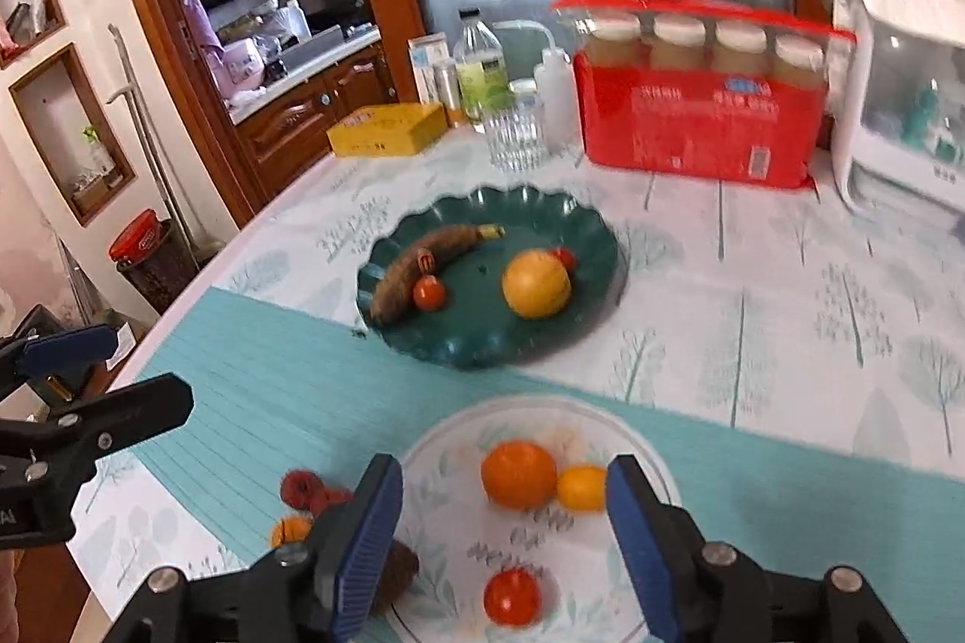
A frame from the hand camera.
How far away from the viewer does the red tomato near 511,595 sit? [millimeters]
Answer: Its depth is about 227 millimeters.
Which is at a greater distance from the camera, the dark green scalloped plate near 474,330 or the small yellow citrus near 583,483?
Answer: the dark green scalloped plate
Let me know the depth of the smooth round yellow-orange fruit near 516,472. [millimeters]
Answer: Estimated at 267 millimeters.
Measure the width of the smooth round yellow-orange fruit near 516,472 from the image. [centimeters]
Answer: Around 4.6 centimeters across.
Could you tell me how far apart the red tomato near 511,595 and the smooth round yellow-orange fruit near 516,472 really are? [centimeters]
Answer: Roughly 7.4 centimeters in a straight line.
